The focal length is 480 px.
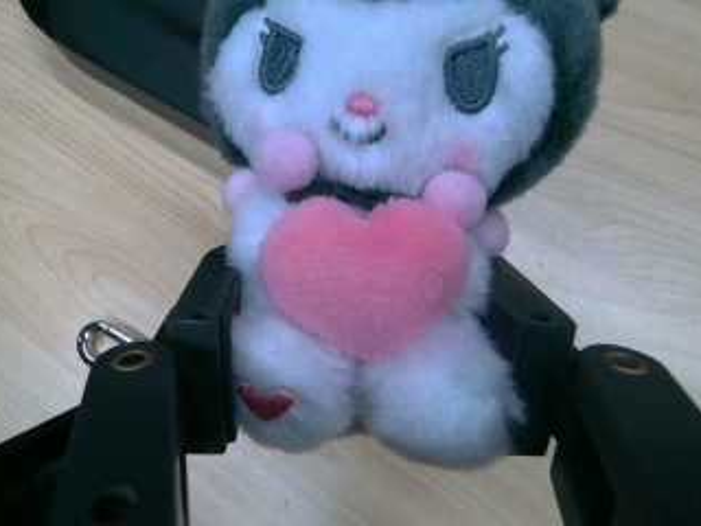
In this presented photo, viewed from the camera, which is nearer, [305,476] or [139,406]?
[139,406]

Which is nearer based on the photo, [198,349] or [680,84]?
[198,349]

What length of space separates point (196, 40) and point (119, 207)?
107 mm

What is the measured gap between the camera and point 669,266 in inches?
8.89

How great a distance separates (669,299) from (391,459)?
0.142 m

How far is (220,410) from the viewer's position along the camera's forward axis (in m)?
0.074

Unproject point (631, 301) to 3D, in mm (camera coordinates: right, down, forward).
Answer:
(125, 17, 223)

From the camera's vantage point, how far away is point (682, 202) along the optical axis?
23.3 centimetres

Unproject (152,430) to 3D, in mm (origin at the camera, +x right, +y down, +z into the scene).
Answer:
(-24, 20, 54)

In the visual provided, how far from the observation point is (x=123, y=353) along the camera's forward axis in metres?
0.069

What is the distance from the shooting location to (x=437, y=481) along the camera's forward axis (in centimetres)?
20.7

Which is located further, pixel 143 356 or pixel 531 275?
pixel 531 275

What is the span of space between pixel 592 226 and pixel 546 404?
178 millimetres

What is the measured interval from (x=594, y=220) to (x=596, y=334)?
5.4cm

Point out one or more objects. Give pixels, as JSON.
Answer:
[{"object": "small plush doll", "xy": [360, 209]}]

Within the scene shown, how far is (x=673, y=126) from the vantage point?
0.243 metres

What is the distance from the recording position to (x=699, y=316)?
0.220 m

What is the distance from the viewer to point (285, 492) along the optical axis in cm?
20.9
